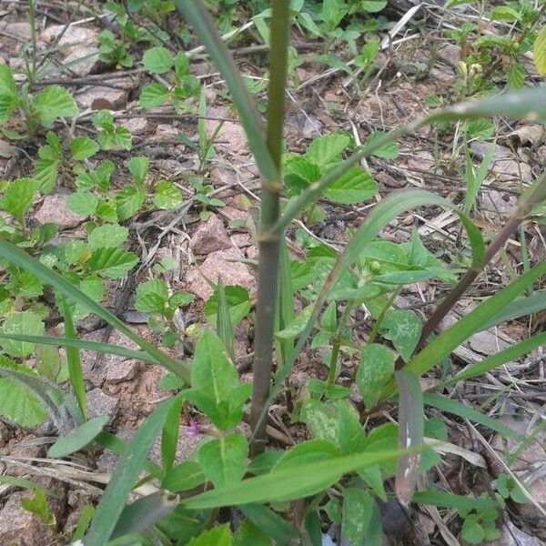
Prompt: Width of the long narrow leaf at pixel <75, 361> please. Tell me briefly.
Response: Somewhere near 9 millimetres.

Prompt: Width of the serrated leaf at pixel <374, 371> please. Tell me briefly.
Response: Somewhere near 22 millimetres.

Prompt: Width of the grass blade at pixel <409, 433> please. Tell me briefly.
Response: Somewhere near 14 millimetres.

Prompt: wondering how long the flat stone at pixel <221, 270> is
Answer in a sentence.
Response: My estimate is 52 millimetres.

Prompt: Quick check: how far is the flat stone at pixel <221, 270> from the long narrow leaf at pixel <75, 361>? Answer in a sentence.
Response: I'd say 197 millimetres.

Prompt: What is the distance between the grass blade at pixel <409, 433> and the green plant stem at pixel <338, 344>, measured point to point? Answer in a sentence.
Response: It's about 102 millimetres.

